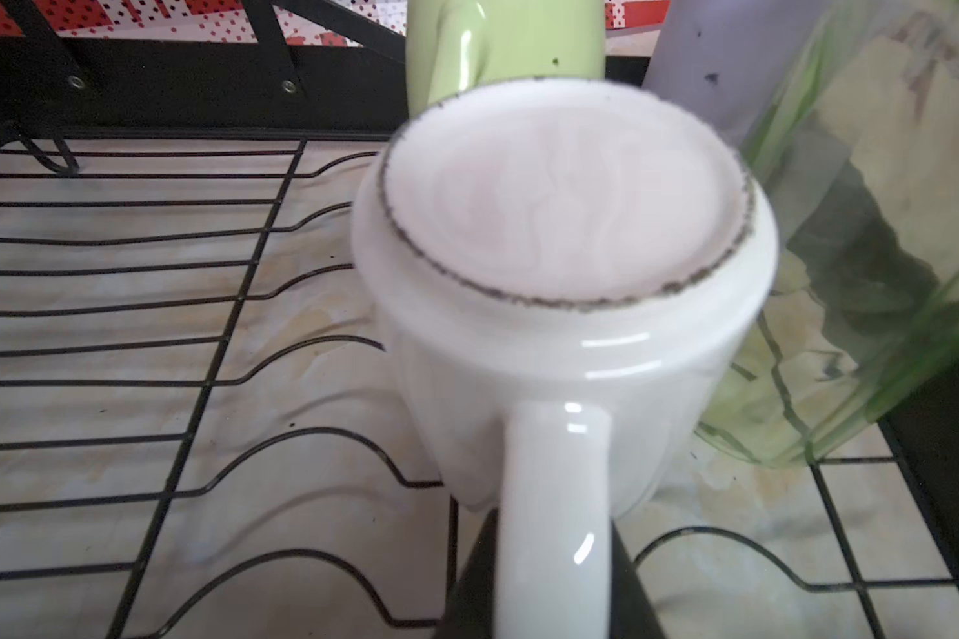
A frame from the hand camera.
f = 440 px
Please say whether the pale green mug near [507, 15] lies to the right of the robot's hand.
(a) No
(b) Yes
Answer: a
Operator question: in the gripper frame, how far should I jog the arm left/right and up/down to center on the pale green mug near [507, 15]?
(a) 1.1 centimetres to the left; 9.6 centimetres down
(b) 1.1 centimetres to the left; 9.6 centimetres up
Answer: b
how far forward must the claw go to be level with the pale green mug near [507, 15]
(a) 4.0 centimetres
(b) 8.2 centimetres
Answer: b
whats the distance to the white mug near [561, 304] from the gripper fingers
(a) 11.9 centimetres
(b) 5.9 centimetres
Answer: b
